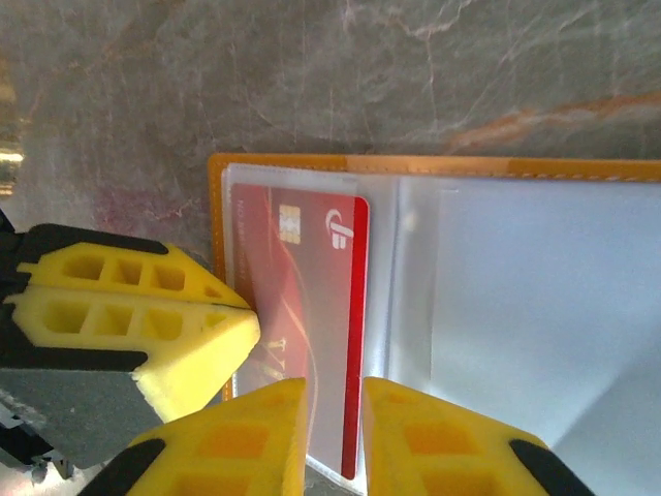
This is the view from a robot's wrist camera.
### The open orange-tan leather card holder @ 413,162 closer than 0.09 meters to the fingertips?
yes

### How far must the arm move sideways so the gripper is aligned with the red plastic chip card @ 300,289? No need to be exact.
0.01 meters left

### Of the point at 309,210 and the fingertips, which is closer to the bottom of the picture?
the fingertips

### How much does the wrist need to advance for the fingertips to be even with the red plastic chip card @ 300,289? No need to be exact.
0.03 meters

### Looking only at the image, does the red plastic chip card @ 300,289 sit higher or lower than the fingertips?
higher

